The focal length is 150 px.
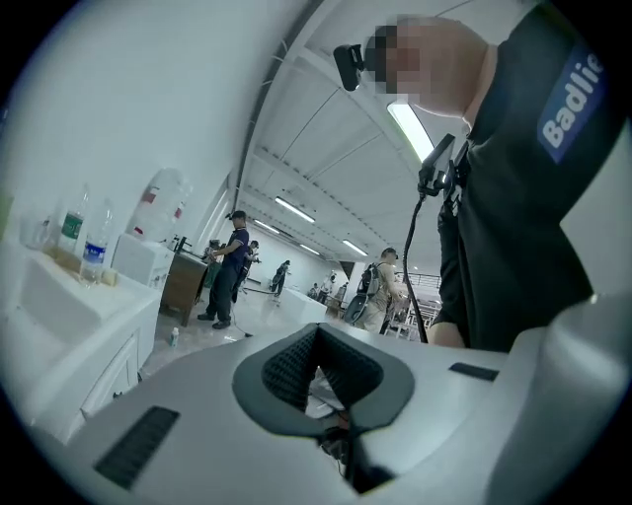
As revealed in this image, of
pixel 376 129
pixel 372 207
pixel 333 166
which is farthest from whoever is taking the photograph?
pixel 372 207

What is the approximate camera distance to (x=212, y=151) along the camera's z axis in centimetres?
125.0

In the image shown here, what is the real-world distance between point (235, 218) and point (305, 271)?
3.778 m

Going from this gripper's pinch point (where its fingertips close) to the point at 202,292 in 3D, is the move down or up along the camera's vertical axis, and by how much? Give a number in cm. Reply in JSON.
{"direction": "down", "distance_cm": 79.9}

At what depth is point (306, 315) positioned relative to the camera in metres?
3.581

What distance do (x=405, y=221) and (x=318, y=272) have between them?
356.7 cm

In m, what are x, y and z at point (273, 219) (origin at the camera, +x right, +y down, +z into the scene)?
(-1.535, -1.155, 5.095)

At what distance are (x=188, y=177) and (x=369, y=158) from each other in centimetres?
231.9

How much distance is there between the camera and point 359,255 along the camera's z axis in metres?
5.408

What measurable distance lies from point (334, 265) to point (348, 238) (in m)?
1.393

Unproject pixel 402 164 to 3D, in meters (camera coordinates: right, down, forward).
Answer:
(1.253, -1.282, 1.807)

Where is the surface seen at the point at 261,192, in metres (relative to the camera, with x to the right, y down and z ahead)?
(-1.696, -1.824, 4.247)

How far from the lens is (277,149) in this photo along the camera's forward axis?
94.02 inches

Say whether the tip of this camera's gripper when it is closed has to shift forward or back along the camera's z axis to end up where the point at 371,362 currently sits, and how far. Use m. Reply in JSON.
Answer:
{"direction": "back", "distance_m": 0.050}

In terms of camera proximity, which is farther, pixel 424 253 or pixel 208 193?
pixel 424 253

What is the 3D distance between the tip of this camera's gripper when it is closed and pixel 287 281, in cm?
528.4

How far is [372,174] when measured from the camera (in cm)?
223.3

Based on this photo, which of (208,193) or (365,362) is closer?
(365,362)

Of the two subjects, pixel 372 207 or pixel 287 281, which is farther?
pixel 287 281

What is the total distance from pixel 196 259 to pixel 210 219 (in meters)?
2.857

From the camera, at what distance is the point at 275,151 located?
8.055ft

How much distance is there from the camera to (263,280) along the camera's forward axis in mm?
4869

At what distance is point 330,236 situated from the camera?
5173mm

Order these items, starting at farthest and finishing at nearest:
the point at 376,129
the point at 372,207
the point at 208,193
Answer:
the point at 372,207 > the point at 208,193 > the point at 376,129

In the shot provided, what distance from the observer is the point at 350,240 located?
16.688 feet

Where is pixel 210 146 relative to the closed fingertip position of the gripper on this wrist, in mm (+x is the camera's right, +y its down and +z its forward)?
(-1083, -1132, 1026)

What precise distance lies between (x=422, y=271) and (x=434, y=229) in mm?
2681
